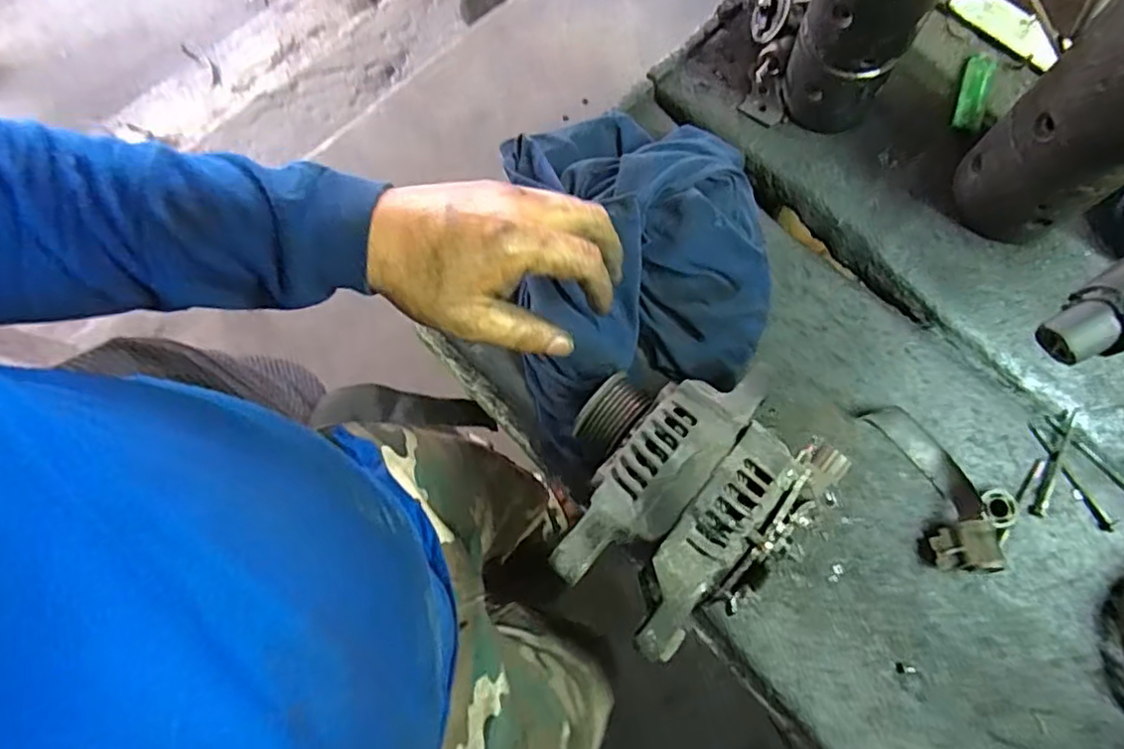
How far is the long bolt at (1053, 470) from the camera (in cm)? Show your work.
Endpoints: (1061, 412), (1040, 518)
Real size ≈ 7.8 cm
Size in the image = √((1061 - 1040)² + (518 - 412)²) = 108 px
Focal length ≈ 620 px
Depth = focal length · real size / size in the image = 620 · 7.8 / 108 = 44.8 cm
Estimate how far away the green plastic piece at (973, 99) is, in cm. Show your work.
Endpoints: (983, 53), (963, 134)
Real size ≈ 7.3 cm
Size in the image = √((983 - 963)² + (134 - 53)²) = 83 px
Depth = focal length · real size / size in the image = 620 · 7.3 / 83 = 54.5 cm
